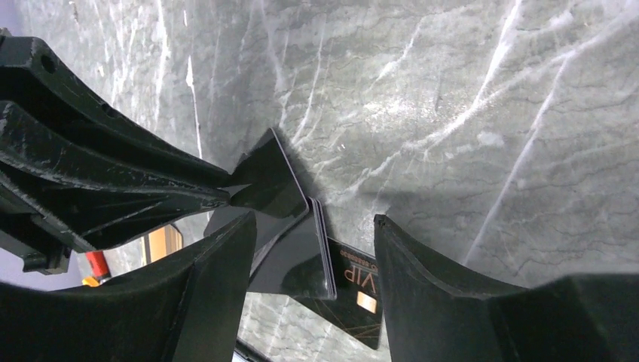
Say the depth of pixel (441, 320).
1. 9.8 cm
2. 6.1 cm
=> 2
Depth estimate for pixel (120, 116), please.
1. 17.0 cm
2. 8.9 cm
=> 1
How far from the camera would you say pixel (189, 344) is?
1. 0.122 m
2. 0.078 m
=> 2
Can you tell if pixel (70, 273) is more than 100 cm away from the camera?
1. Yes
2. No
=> 2
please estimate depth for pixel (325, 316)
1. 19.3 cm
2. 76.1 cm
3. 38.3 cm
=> 1
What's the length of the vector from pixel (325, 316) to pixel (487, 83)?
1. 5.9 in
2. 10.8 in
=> 1
